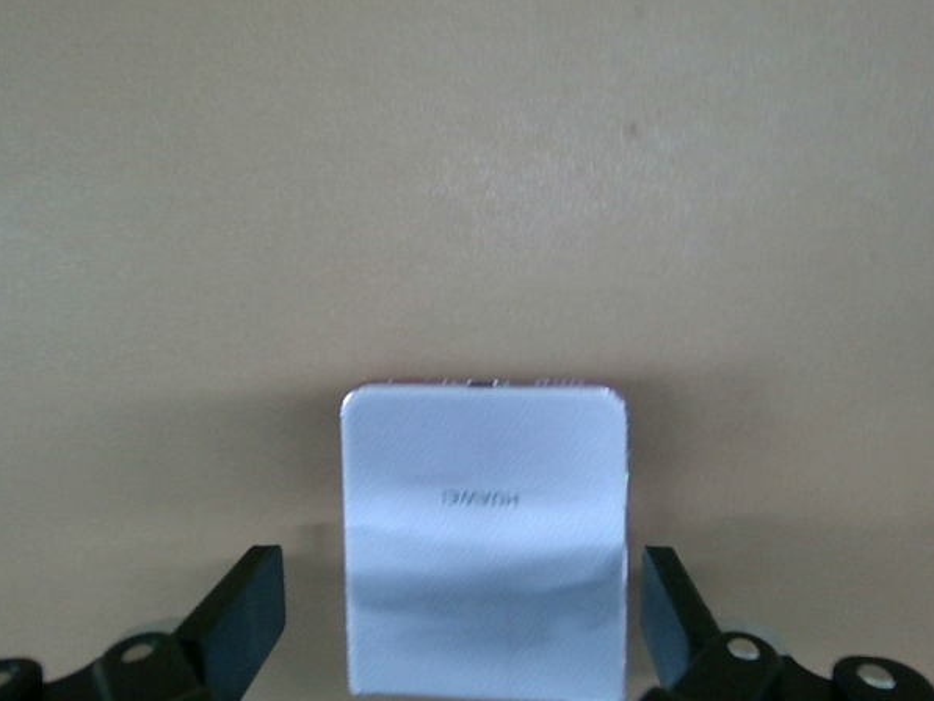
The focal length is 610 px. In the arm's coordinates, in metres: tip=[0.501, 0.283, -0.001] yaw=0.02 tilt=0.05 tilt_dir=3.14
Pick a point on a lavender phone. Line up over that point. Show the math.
Lavender phone: at (485, 537)
Going straight down, the gripper lands at: (463, 561)
Offset right in the picture ≈ 0.006 m
Offset up in the picture ≈ 0.010 m
Picture right, in the arm's axes = (cos(yaw), sin(yaw)) = (cos(0.02), sin(0.02)) = (1.000, 0.020)
Picture up, in the arm's axes = (-sin(yaw), cos(yaw)) = (-0.020, 1.000)
Move = offset right × picture right + offset up × picture up = 0.006 × (1.000, 0.020) + 0.010 × (-0.020, 1.000) = (0.006, 0.010) m
Target = tip + move = (0.501, 0.283) + (0.006, 0.010) = (0.507, 0.293) m
Length of the move = √(0.006² + 0.010²) = 0.012 m
Lined up before moving (within 0.02 m)? 0.012 < 0.02, so yes
